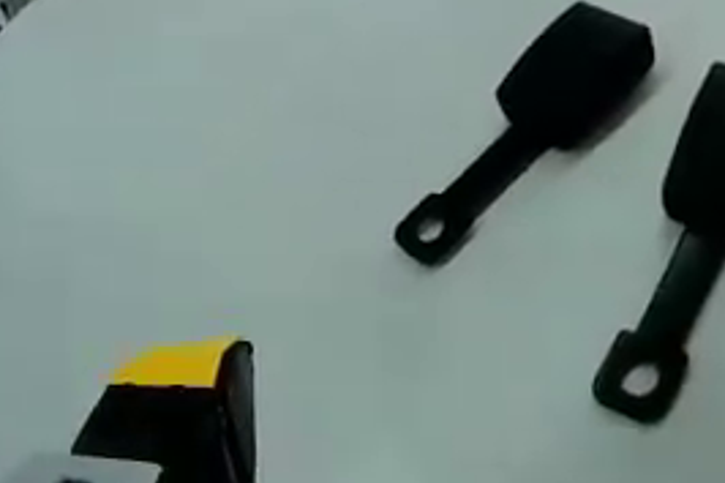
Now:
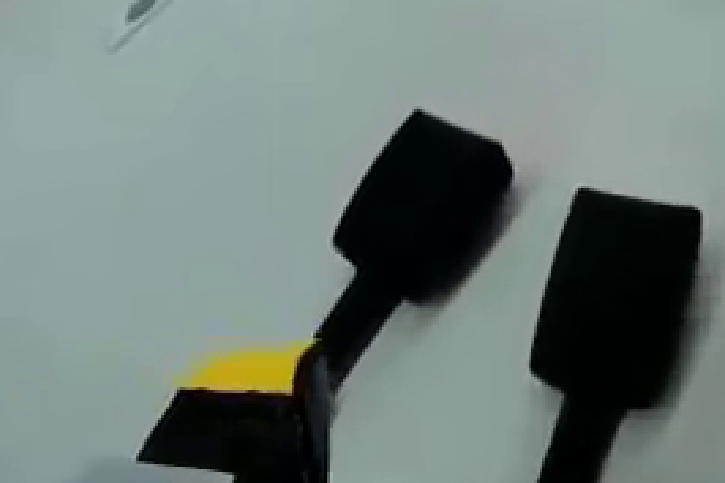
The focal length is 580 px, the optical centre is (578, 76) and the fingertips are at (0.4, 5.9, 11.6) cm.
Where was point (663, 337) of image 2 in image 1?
out of view
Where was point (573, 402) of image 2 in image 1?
[691, 233]
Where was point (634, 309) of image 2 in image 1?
out of view
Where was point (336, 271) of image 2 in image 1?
[488, 126]
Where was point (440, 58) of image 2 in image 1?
out of view
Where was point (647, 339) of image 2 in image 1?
out of view
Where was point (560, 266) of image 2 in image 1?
[692, 121]
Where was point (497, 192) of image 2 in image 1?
[640, 72]
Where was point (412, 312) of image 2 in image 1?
[559, 157]
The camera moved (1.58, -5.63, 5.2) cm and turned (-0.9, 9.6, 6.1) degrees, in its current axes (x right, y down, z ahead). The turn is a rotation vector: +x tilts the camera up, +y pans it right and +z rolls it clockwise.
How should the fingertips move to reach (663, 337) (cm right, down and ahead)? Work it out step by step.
Match in image 1: out of view, so can't triangulate
Estimated depth ~ 17.6 cm
Right of the camera ~ 2.8 cm
Down from the camera ~ 8.6 cm
From the fingertips = (right, down, depth) - fingertips = (2.8, 8.6, 17.6) - (0.4, 5.9, 11.6) = (2.4, 2.7, 6.0) cm
Would the fingertips close on that exact spot? no
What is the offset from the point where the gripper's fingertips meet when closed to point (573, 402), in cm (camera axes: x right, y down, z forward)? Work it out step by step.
Match in image 1: (691, 233)
Lens distortion: too large to triangulate
Estimated depth ~ 17.7 cm
Right of the camera ~ -0.2 cm
Down from the camera ~ 11.2 cm
From the fingertips = (right, down, depth) - fingertips = (-0.2, 11.2, 17.7) - (0.4, 5.9, 11.6) = (-0.6, 5.3, 6.1) cm
Would the fingertips close on that exact spot? no
